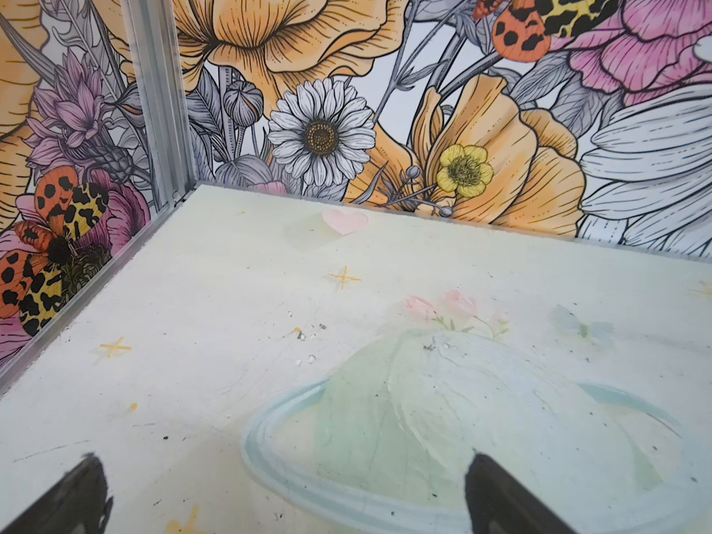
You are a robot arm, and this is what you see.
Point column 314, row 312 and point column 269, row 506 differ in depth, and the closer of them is point column 269, row 506.
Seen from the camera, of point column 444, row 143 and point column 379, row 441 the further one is point column 444, row 143.
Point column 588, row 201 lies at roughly 44.0 centimeters from the camera.
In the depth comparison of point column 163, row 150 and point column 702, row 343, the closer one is point column 702, row 343.
